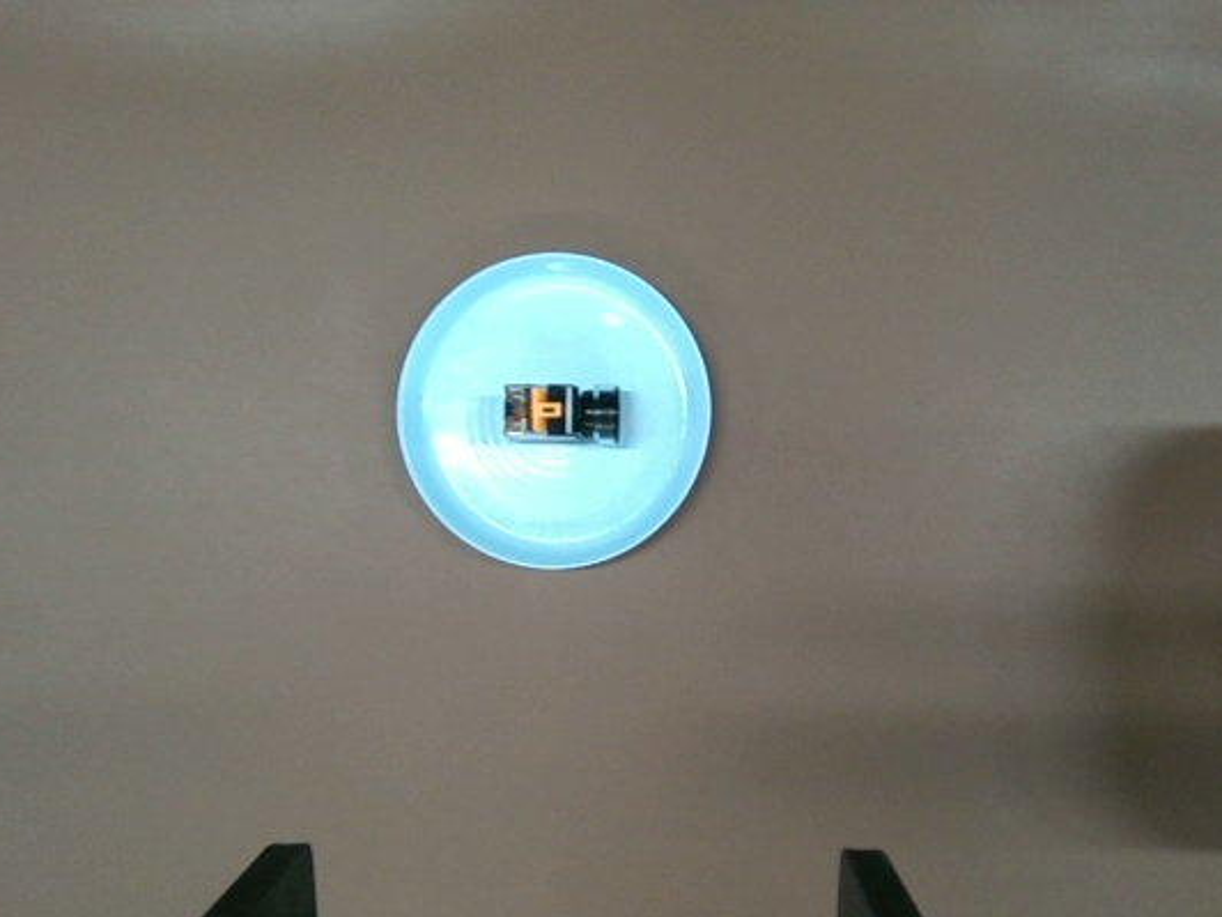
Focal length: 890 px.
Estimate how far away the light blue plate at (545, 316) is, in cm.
52.8
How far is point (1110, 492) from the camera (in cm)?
53.2
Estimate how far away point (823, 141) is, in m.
0.530
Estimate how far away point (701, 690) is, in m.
0.547
